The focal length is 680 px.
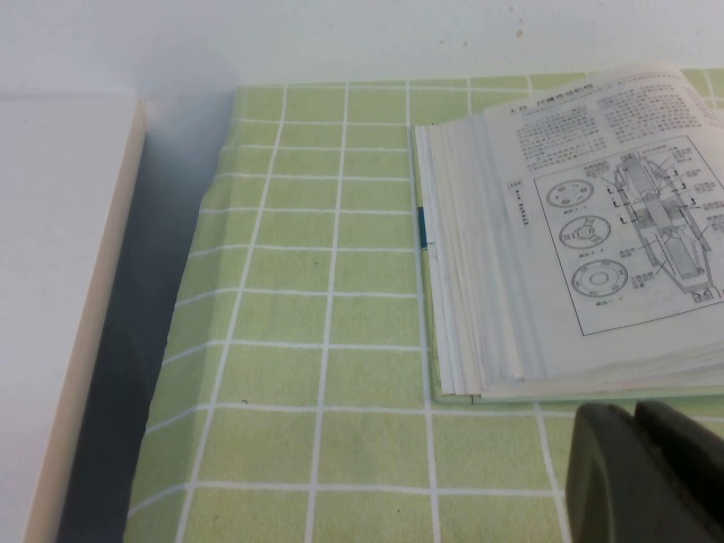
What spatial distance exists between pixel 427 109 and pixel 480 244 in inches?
7.25

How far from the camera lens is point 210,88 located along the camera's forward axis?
22.83 inches

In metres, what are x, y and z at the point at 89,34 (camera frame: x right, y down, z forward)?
(-0.211, -0.194, 0.543)

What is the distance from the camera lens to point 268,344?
358 millimetres

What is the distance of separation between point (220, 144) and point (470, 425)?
397 mm

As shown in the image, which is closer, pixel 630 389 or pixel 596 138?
pixel 630 389

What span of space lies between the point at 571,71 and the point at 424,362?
353 millimetres

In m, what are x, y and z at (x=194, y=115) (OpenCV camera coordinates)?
(-0.143, -0.143, 0.596)

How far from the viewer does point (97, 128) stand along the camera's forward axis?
549mm

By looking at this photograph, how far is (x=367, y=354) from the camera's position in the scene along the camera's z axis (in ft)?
1.151

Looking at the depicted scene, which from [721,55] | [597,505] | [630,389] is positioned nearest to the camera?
[597,505]

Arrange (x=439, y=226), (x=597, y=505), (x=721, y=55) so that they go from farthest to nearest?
(x=721, y=55) → (x=439, y=226) → (x=597, y=505)

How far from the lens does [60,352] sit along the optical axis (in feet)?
1.191

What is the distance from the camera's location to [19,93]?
1.899 ft

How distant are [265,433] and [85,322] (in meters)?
0.138

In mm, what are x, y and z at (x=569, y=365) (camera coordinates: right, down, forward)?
(101, 41, 327)

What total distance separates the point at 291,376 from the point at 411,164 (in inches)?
8.48

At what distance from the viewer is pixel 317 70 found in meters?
0.573

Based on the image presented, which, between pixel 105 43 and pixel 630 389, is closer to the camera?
pixel 630 389

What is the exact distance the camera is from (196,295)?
0.395 meters

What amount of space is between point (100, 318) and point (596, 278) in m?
0.279

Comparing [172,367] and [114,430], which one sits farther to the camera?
[114,430]

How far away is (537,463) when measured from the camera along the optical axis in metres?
0.298
